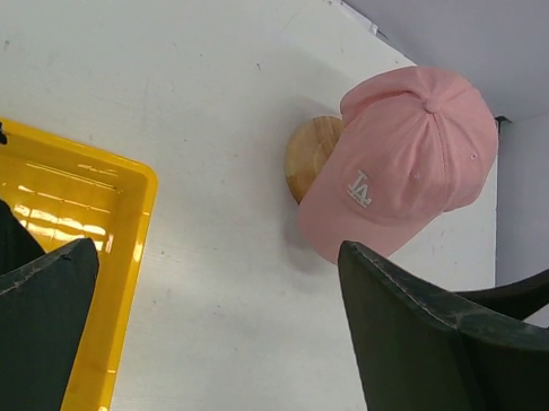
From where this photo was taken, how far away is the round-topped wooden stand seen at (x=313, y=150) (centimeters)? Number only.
61.7

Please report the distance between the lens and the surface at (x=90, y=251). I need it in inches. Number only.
5.7

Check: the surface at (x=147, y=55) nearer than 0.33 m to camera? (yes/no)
No.

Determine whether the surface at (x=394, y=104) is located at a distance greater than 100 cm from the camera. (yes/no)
No.

